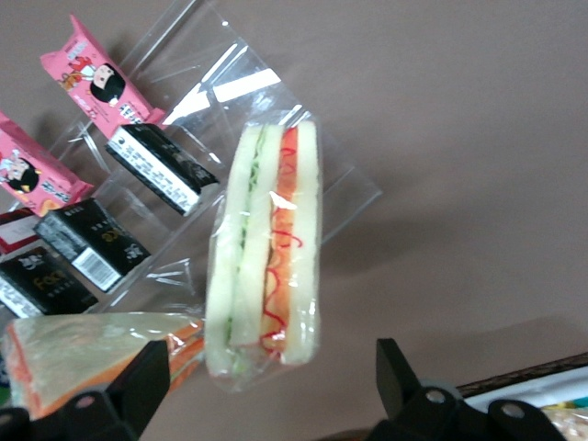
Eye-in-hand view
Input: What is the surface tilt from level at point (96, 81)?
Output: 1 deg
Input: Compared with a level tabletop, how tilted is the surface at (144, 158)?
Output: 4 deg
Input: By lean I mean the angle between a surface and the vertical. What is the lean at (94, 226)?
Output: 4 deg
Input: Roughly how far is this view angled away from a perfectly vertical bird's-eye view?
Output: 14 deg
